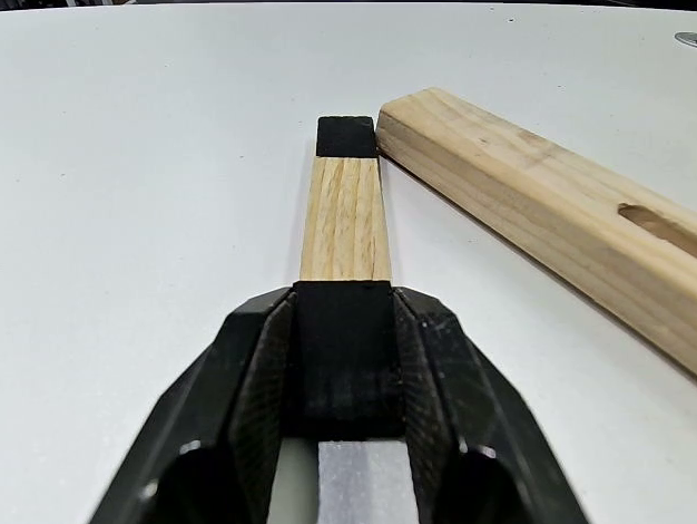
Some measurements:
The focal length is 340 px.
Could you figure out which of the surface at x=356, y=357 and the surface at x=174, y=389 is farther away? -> The surface at x=356, y=357.
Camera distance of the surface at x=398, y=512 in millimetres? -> Approx. 68 millimeters.
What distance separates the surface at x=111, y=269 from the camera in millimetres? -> Approx. 112 millimeters.
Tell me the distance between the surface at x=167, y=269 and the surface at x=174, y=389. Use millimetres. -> Approx. 61 millimeters.
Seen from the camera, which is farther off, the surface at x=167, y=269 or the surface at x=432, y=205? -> The surface at x=432, y=205.
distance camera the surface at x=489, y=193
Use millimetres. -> Approx. 119 millimeters.
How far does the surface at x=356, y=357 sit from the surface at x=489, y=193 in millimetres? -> Approx. 76 millimeters.
